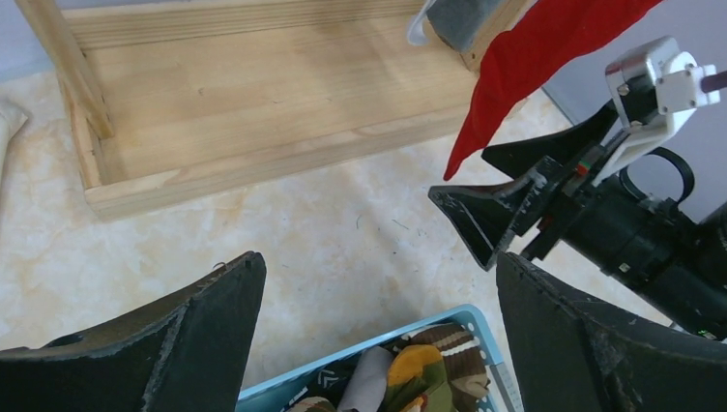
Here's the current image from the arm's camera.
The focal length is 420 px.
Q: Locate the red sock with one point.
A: [542, 55]
